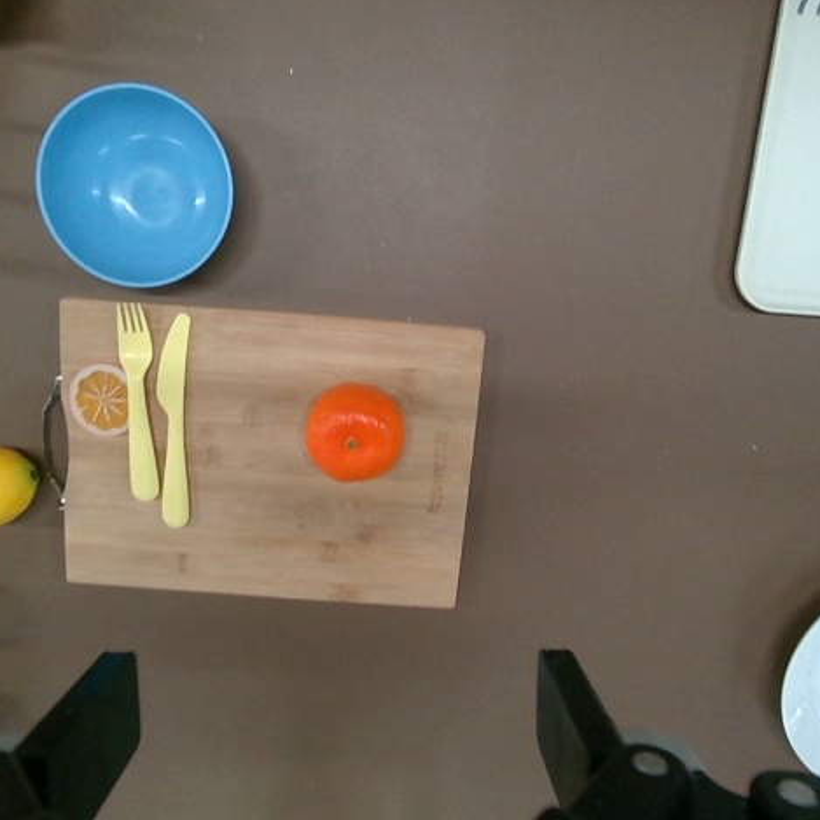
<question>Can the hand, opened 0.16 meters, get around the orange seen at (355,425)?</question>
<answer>Yes.</answer>
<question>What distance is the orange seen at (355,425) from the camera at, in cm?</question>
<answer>It's roughly 48.6 centimeters from the lens.</answer>
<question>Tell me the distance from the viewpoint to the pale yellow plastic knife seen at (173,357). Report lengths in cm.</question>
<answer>The camera is 52.9 centimeters from the pale yellow plastic knife seen at (173,357).</answer>
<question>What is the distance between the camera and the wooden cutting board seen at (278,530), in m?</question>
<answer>0.562 meters or so.</answer>
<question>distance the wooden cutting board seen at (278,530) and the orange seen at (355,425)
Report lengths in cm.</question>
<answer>It comes to 13.5 centimeters.</answer>
